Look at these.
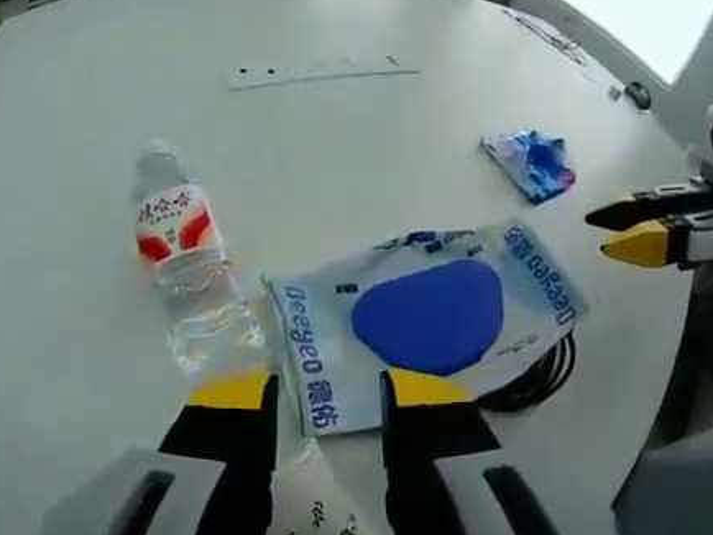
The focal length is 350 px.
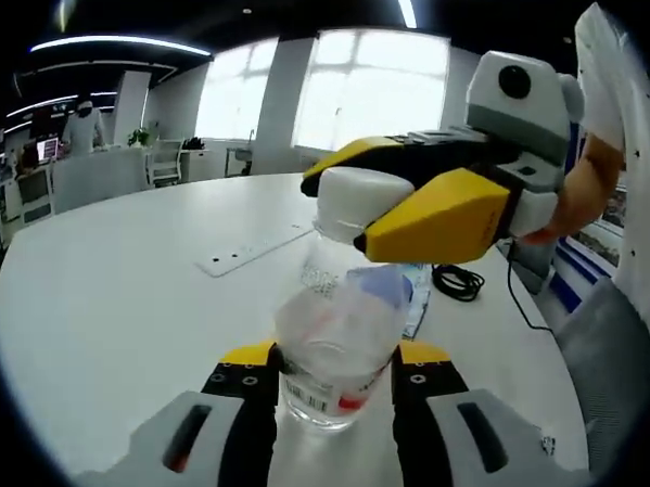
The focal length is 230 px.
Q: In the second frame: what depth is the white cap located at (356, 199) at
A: Approximately 2.3 in.
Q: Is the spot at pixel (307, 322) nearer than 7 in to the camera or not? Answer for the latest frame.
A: Yes.
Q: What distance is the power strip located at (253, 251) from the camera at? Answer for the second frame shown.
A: I'd say 14.8 in.
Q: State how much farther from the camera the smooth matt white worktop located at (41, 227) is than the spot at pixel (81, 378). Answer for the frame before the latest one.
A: About 1.2 in further away.
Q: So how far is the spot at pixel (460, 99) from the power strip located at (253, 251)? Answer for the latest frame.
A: Roughly 101.6 in.
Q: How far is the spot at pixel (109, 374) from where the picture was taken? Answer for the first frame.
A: Roughly 6.5 in.
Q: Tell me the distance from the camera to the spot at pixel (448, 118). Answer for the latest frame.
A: Roughly 74.1 in from the viewpoint.
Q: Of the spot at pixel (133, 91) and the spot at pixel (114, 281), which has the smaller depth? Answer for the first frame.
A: The spot at pixel (114, 281) is closer to the camera.
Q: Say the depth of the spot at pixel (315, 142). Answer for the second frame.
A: Around 105.5 in.
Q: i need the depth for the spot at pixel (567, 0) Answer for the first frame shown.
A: Approximately 59.5 in.
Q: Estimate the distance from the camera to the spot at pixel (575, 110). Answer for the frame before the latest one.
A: It's roughly 23.7 in from the lens.
